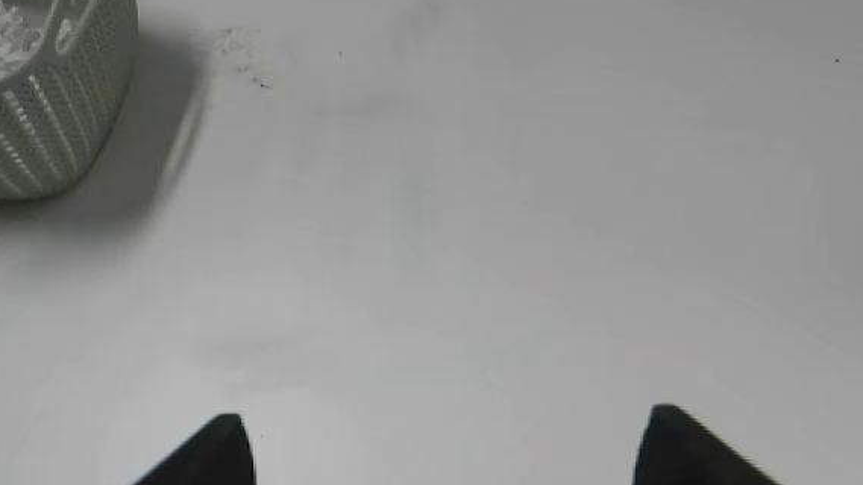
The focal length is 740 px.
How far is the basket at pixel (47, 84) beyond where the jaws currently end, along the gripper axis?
The basket at pixel (47, 84): 23 centimeters.

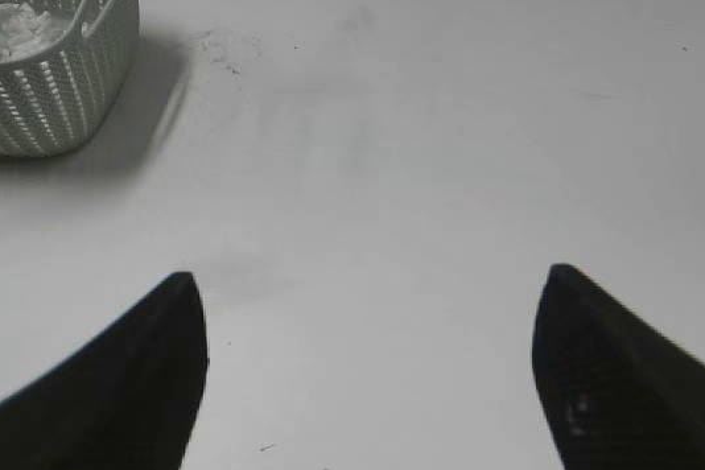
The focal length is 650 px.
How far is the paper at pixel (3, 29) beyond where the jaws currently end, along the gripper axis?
The paper at pixel (3, 29): 33 centimeters.

